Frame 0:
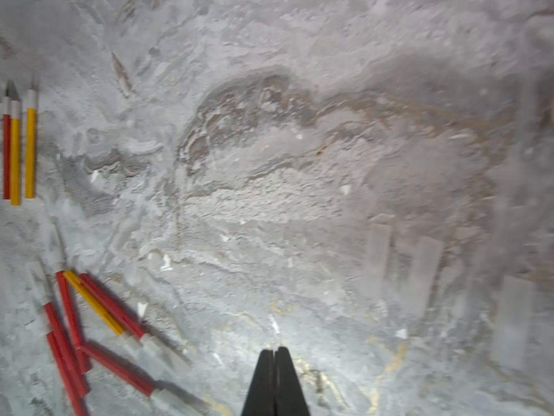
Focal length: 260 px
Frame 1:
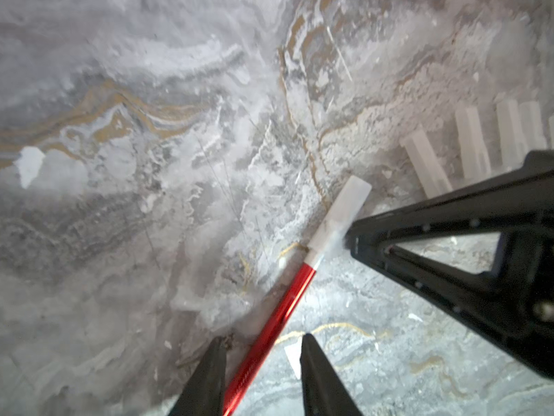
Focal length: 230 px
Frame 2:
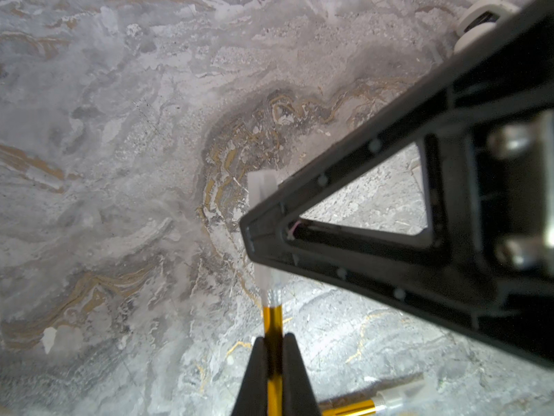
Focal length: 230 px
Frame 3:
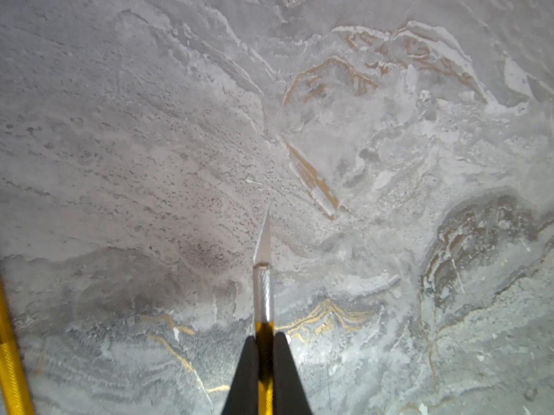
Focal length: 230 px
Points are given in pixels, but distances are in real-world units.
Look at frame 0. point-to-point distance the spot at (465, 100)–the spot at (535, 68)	3.3 cm
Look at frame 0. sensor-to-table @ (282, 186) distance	18.7 cm
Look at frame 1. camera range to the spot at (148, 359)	9.0 cm
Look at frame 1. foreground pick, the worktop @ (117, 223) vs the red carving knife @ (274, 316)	the worktop
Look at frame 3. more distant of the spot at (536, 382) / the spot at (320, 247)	the spot at (536, 382)
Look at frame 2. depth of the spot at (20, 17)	13.9 cm
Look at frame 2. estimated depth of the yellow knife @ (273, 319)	8.6 cm
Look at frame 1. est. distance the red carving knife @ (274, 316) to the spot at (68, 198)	9.4 cm
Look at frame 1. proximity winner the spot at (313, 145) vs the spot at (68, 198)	the spot at (68, 198)
